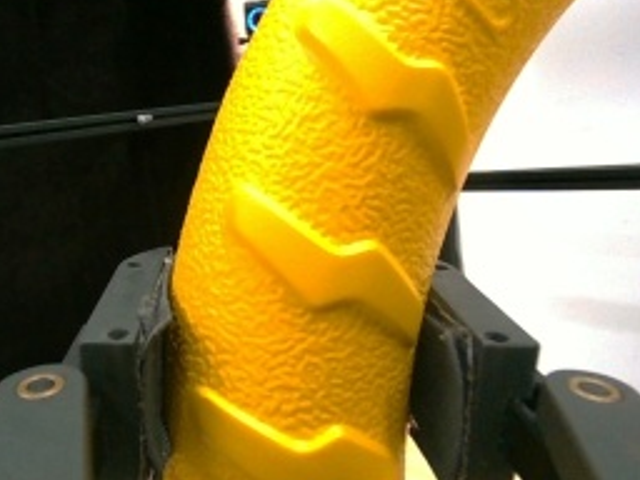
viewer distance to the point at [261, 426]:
7.6 centimeters
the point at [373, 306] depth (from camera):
7.8 centimeters
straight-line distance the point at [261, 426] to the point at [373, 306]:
2.3 centimeters
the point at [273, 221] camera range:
7.4 centimeters
